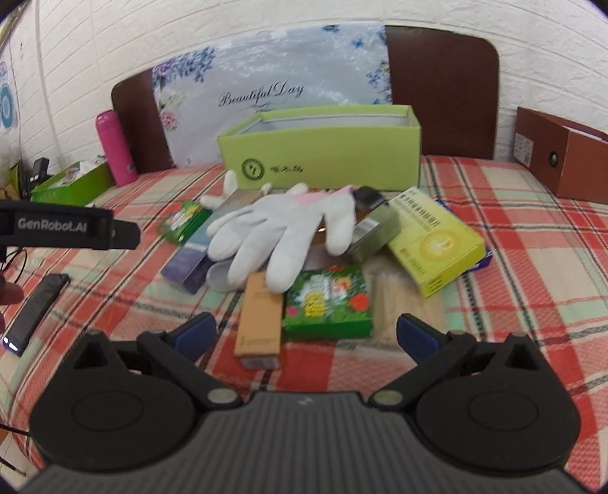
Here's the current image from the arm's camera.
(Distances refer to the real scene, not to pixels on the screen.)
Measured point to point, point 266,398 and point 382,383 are fourteen centimetres apart.
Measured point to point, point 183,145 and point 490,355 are sixty-five centimetres apart.
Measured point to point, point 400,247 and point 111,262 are thirty-five centimetres apart.
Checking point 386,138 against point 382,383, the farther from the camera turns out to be point 386,138.
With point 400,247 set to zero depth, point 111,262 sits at eight centimetres.
